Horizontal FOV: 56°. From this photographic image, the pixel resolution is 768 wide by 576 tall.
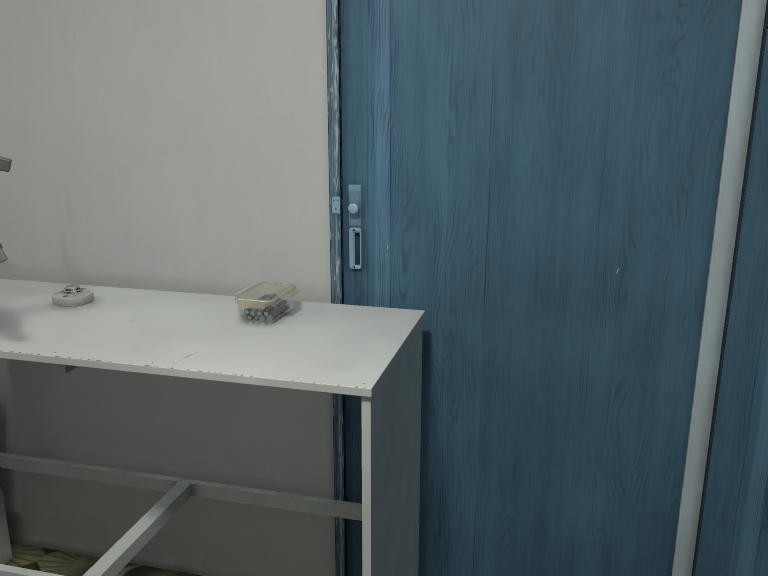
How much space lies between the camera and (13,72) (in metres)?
1.937

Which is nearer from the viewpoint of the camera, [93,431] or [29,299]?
[29,299]

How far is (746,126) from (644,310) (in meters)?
0.455

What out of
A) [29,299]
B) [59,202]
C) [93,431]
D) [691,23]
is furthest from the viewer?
[93,431]

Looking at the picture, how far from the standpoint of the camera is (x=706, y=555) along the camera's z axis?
1.771 metres

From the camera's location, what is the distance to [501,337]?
179.5cm

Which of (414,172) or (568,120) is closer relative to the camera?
(568,120)

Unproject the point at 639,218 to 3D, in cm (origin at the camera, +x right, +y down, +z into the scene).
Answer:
(58.1, -15.8, 164.4)

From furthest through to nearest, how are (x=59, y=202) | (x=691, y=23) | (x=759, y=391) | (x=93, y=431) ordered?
(x=93, y=431)
(x=59, y=202)
(x=759, y=391)
(x=691, y=23)

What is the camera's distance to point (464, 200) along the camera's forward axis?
1732 millimetres

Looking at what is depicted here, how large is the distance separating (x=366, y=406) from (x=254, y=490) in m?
0.822

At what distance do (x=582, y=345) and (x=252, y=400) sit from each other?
90.4cm

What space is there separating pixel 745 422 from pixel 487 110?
36.78 inches

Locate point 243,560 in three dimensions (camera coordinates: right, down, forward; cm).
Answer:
(-42.0, 81.5, 216.1)

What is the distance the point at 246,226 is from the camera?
1883 millimetres

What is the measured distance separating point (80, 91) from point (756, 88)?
5.337 feet

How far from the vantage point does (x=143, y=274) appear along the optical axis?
1.996 m

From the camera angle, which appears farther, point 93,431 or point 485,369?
point 93,431

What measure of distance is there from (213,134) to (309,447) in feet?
2.887

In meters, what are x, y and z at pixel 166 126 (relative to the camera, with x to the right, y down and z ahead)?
(-0.562, -0.417, 1.867)

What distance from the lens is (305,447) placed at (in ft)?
6.588

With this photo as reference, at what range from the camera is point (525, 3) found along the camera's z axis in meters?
1.589

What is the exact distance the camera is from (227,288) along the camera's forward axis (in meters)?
1.943
